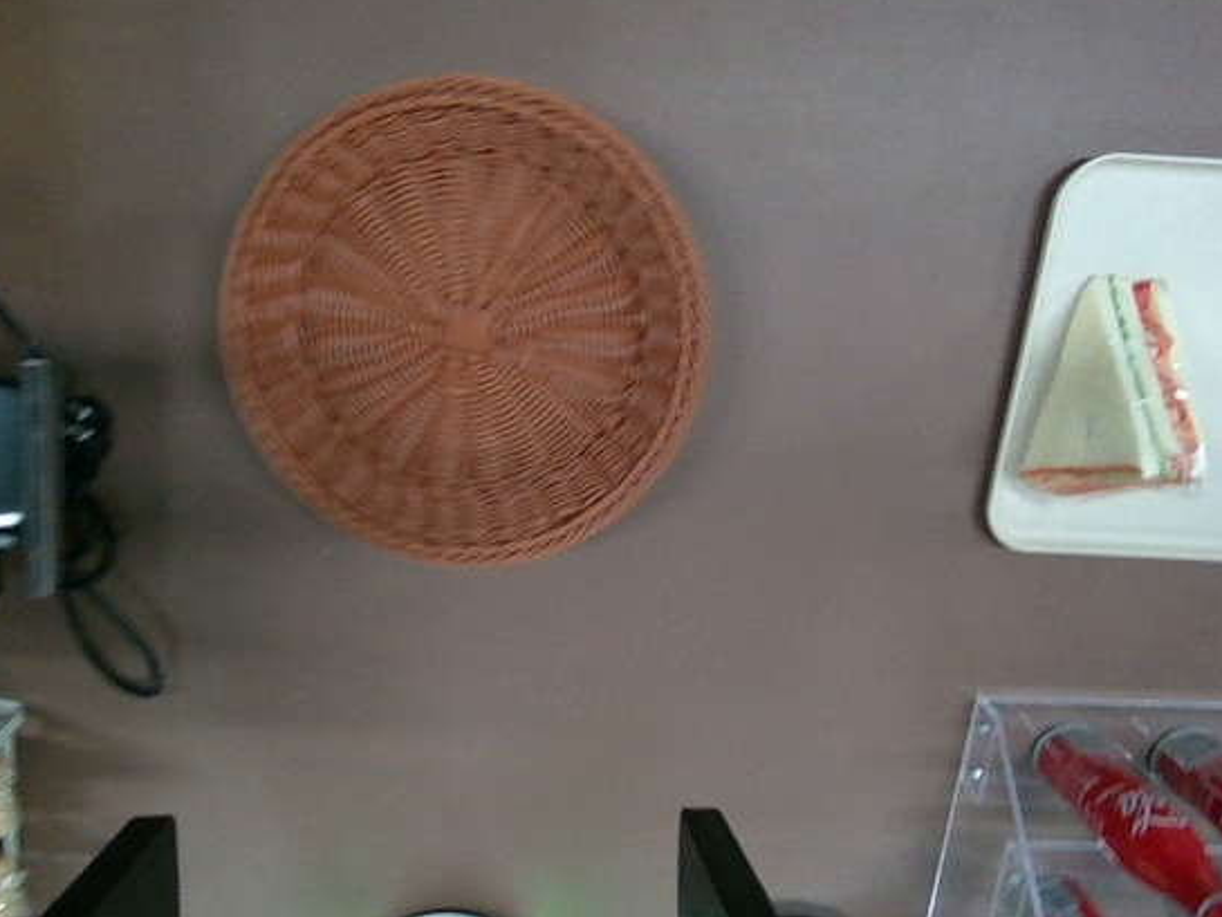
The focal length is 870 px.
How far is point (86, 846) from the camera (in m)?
0.704
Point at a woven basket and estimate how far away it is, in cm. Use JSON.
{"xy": [467, 297], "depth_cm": 55.9}
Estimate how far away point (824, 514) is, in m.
0.617
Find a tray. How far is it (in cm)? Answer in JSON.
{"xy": [1173, 218], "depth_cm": 55.4}
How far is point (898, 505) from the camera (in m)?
0.616
